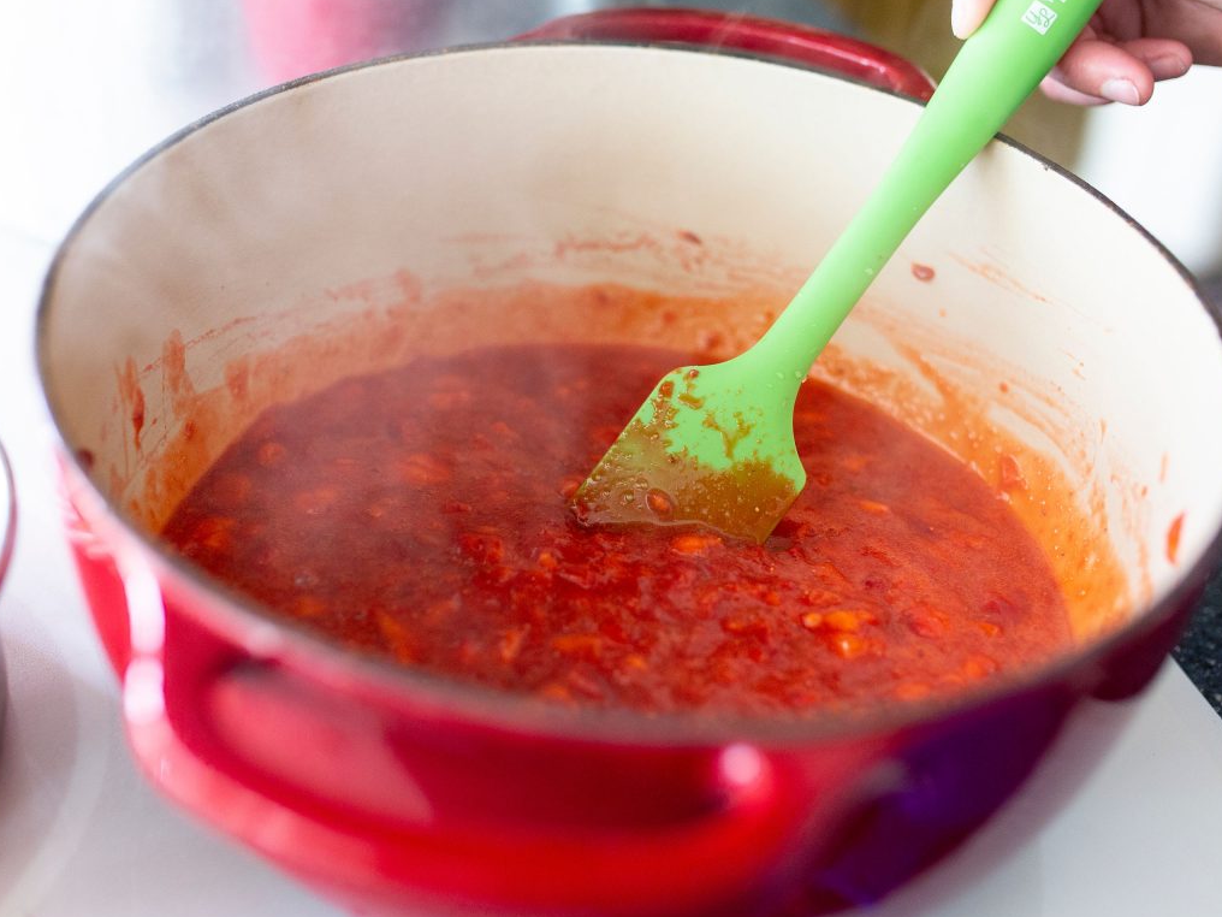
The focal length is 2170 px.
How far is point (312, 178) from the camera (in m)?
0.678
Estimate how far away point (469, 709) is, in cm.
45.0
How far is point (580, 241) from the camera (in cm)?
75.7
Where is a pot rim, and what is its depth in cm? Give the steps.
Pixel: (615, 716)
Edges: (60, 438), (1204, 586)
Apparent size = sqrt((1204 - 60)^2 + (586 - 438)^2) = 1154 px
Physical size: about 24.1 cm
Depth = focal length * physical size / apparent size = 2170 * 24.1 / 1154 = 45.3 cm
